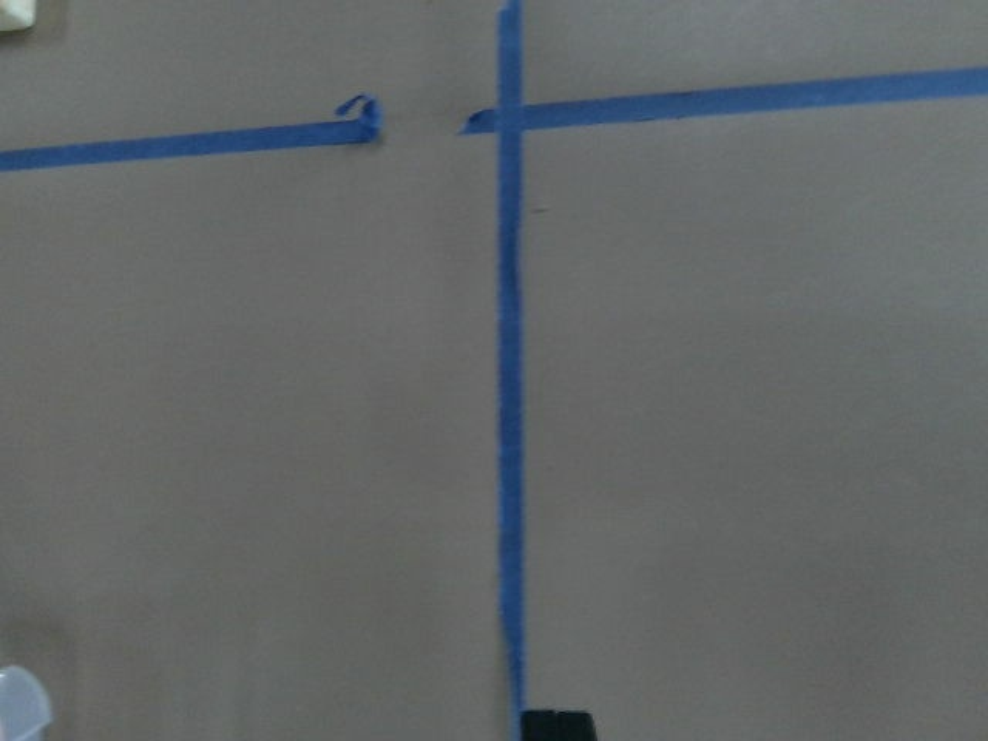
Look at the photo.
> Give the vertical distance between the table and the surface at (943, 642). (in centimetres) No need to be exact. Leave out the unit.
0
